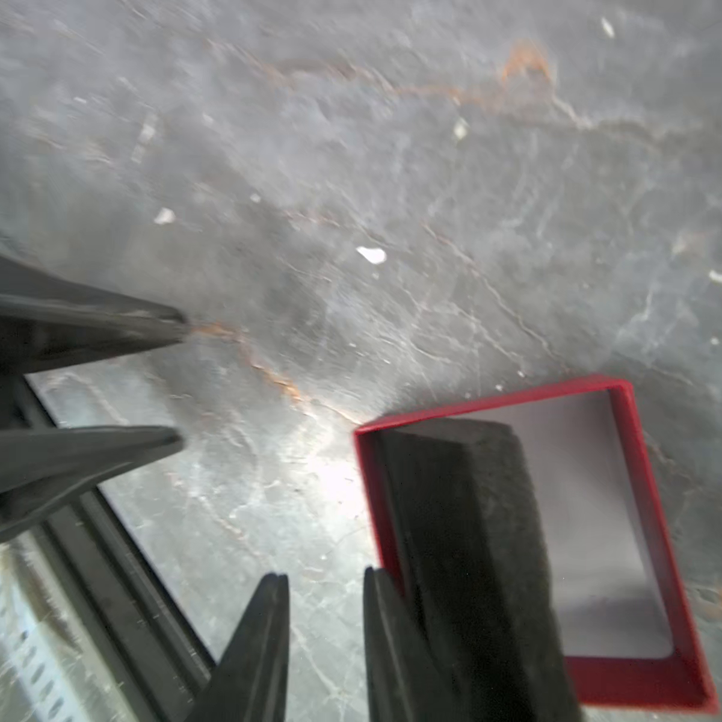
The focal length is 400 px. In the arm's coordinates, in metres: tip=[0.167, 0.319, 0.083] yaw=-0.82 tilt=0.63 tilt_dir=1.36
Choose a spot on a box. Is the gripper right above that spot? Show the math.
Box: pixel (635, 660)
Spot straight below the gripper: (378, 526)
Error right in the picture: about 0.078 m
Error up in the picture: about -0.038 m
Picture right, in the arm's axes = (cos(yaw), sin(yaw)) = (cos(-0.82), sin(-0.82)) = (0.682, -0.731)
Picture up, in the arm's axes = (-sin(yaw), cos(yaw)) = (0.731, 0.682)
Move = error right * picture right + error up * picture up = 0.078 * (0.682, -0.731) + (-0.038) * (0.731, 0.682) = (0.025, -0.083) m
New position = tip + move = (0.167, 0.319) + (0.025, -0.083) = (0.192, 0.236) m
Length of the move = sqrt(0.025^2 + (-0.083)^2) = 0.087 m
Lined up (within 0.02 m)? 0.087 >= 0.02, so no
